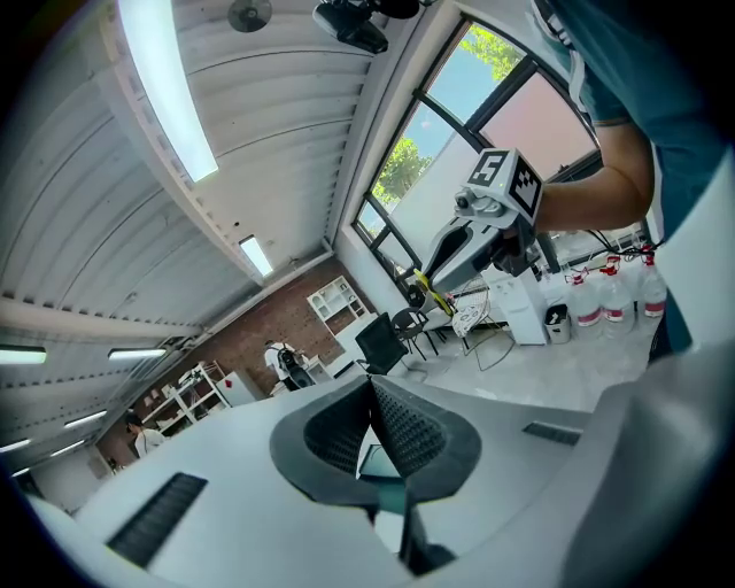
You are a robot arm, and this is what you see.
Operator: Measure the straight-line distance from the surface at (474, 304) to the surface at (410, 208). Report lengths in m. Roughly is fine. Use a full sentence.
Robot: The distance of the surface at (474, 304) from the surface at (410, 208) is about 1.8 m.
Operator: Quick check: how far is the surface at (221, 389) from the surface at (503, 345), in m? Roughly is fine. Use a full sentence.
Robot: The straight-line distance between the surface at (221, 389) and the surface at (503, 345) is 5.3 m.
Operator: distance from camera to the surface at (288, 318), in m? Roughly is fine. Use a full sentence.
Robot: The distance between the camera and the surface at (288, 318) comes out to 4.3 m.
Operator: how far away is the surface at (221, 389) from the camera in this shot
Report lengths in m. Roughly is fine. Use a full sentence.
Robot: The estimated depth of the surface at (221, 389) from the camera is 2.9 m.
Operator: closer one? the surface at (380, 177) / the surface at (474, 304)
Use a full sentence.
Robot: The nearer to the camera, of the surface at (380, 177) and the surface at (474, 304), is the surface at (474, 304).
